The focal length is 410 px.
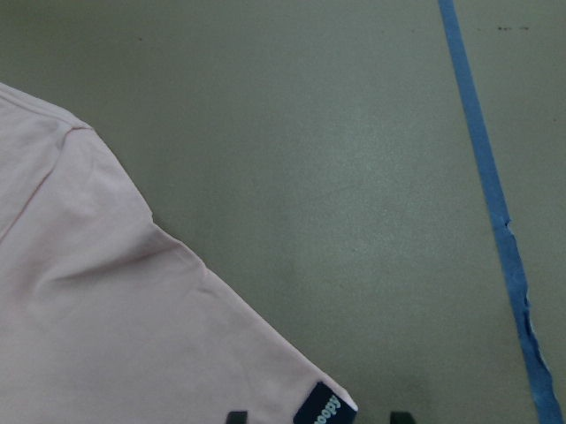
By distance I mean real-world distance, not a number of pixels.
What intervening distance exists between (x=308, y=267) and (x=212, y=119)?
0.111 m

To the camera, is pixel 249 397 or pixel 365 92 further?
pixel 365 92

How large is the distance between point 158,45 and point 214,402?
23.2 cm

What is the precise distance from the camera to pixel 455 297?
193 millimetres

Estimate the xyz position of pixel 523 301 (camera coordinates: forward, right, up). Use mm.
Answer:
(191, 112, -43)

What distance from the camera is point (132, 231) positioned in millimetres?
216

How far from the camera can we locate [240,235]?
21.2 centimetres

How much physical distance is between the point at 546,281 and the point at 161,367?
18.4 centimetres

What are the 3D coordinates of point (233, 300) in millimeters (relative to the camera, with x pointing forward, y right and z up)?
(196, -24, -43)

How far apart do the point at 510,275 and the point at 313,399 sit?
0.364 feet

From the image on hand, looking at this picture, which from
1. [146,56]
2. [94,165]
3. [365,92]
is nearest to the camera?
[94,165]

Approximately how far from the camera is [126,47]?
284mm

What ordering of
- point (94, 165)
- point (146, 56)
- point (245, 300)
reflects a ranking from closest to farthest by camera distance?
1. point (245, 300)
2. point (94, 165)
3. point (146, 56)

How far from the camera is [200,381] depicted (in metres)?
0.179

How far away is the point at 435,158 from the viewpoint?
23.0 centimetres

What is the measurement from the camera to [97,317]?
7.65 inches

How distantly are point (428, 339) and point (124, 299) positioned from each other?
14.4 cm

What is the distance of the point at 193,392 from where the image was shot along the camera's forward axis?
0.177 meters

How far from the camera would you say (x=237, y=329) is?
19.0 centimetres

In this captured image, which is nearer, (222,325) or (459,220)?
(222,325)

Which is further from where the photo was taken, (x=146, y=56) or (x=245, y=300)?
(x=146, y=56)

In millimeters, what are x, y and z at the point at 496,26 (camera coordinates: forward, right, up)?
(279, 146, 126)

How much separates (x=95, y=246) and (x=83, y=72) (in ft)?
0.434
